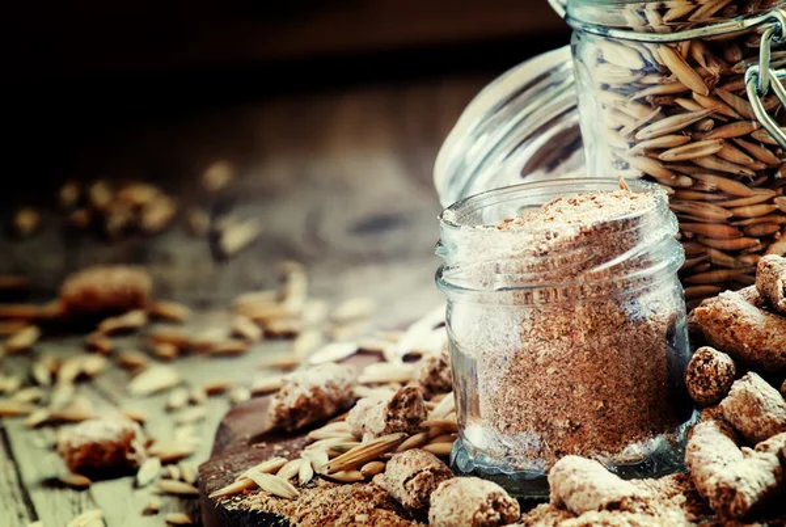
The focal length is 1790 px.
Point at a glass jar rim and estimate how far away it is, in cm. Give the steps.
Pixel: (577, 281)
Endpoints: (443, 236), (673, 239)
Span in the image = sqrt((673 - 443)^2 + (239 - 236)^2) = 230 px
Physical span ≈ 4.9 cm
Distance = focal length * physical span / span in the image = 1790 * 4.9 / 230 = 38.1 cm
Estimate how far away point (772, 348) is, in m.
0.376
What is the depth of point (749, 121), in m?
0.397
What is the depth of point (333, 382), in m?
0.447
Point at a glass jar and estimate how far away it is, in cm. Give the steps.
Pixel: (565, 336)
Endpoints: (544, 181), (580, 454)
Span in the image = sqrt((580 - 544)^2 + (454 - 181)^2) = 275 px
Physical span ≈ 5.8 cm
Distance = focal length * physical span / span in the image = 1790 * 5.8 / 275 = 37.8 cm
